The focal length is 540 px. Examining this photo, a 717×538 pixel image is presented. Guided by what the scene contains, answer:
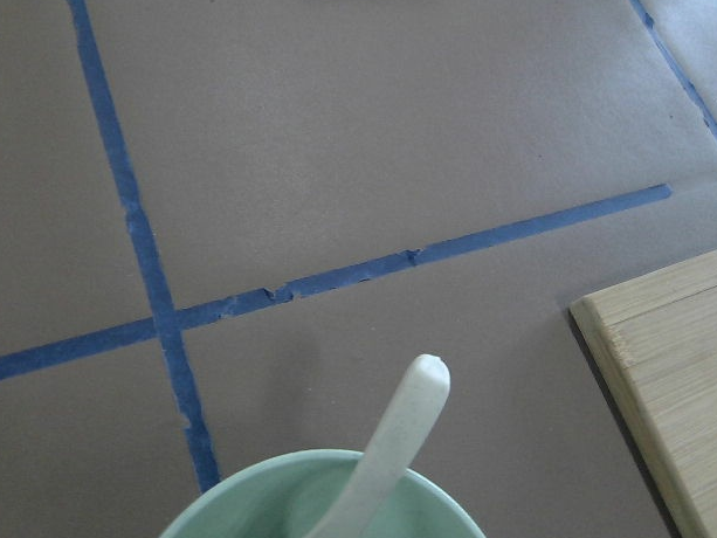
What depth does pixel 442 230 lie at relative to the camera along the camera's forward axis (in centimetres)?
30.1

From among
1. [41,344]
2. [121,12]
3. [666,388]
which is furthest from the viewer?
[121,12]

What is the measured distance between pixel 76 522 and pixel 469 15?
364 millimetres

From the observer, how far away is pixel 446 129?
32.8 cm

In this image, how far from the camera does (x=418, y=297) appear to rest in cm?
28.3

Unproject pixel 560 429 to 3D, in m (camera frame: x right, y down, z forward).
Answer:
(0.102, 0.081, 0.274)

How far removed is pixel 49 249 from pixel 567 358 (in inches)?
10.30

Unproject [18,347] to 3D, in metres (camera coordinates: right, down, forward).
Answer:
(-0.143, 0.033, 0.229)

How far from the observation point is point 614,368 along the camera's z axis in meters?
0.283

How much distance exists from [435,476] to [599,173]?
217mm

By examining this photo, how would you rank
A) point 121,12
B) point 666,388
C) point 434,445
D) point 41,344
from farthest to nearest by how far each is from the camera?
point 121,12, point 666,388, point 434,445, point 41,344

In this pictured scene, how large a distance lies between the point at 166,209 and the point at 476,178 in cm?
17.4

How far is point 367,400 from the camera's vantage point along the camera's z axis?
0.256m

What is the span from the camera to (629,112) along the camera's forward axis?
14.68 inches

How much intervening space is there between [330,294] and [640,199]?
8.46 inches

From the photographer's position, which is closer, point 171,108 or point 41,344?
point 41,344

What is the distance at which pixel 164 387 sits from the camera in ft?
0.777

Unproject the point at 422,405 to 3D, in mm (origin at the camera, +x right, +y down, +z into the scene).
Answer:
(22, 47, 188)

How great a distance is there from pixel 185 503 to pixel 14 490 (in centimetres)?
6.5

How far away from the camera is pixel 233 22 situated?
0.318 m

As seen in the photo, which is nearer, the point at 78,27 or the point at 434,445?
the point at 434,445

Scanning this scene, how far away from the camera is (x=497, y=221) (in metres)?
0.313

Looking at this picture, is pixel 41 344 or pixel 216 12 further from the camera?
pixel 216 12
